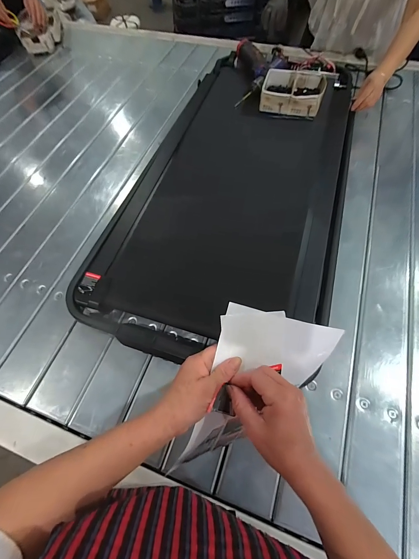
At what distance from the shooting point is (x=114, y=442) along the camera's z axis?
262 mm

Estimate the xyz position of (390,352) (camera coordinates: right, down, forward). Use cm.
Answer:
(38.4, 15.4, 56.5)

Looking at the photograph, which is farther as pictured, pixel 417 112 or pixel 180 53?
pixel 180 53

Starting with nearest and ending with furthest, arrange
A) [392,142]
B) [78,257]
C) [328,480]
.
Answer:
1. [328,480]
2. [78,257]
3. [392,142]

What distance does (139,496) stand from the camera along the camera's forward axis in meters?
0.25

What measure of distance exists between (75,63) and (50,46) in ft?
0.67

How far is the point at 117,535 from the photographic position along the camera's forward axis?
20.3cm

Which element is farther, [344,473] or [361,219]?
[361,219]

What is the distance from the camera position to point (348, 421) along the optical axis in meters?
0.50

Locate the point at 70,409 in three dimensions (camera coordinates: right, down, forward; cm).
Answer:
(-27.8, 26.0, 52.9)

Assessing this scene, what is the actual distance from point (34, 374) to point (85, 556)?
48.8 centimetres

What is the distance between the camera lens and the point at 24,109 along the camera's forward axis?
117.6 centimetres

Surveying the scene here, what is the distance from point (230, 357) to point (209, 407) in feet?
0.21

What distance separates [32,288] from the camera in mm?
660

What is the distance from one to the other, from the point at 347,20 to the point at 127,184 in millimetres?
1107

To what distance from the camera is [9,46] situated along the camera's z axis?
142.3 centimetres

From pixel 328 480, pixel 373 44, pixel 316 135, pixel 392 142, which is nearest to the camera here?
pixel 328 480

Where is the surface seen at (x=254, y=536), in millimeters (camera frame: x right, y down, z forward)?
(39, 220, 228)

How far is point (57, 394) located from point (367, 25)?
167.1 centimetres

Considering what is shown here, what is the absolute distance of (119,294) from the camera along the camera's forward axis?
565 mm

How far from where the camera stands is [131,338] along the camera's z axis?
0.51 meters

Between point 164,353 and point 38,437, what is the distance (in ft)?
0.96

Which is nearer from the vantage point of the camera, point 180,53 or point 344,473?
point 344,473
